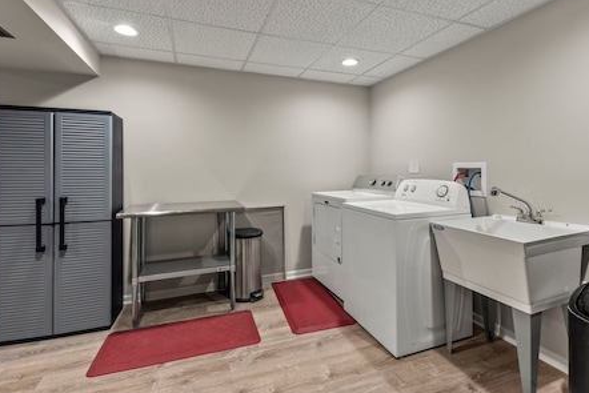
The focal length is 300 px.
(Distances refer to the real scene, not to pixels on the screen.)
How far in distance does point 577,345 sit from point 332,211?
1.88 metres

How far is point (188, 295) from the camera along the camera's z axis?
3313 mm

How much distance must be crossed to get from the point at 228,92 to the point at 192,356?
2480 mm

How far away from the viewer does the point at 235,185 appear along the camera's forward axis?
3.41 metres

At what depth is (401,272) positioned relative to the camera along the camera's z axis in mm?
2032

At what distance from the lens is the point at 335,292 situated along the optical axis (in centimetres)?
306

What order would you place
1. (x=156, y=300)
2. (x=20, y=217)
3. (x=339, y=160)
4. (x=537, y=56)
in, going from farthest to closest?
(x=339, y=160), (x=156, y=300), (x=20, y=217), (x=537, y=56)

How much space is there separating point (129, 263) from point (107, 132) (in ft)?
4.24

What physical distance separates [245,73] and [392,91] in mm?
1723

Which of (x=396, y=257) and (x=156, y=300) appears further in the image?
(x=156, y=300)

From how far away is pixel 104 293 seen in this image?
265cm

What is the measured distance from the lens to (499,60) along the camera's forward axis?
2.12 meters

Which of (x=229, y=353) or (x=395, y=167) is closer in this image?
(x=229, y=353)

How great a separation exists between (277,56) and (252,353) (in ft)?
8.30

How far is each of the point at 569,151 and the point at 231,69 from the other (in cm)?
306

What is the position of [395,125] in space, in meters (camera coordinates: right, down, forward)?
(1.19, -0.84, 3.36)

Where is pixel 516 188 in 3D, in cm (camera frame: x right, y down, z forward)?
(163, -7, 209)

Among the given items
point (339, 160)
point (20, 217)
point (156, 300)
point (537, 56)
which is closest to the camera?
point (537, 56)

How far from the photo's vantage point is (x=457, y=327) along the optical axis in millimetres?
2234

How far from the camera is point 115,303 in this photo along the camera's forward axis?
111 inches

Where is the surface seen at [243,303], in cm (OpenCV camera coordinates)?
(-48, 101, 310)

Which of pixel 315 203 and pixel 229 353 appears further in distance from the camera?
pixel 315 203

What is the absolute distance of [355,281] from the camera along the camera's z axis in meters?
2.53
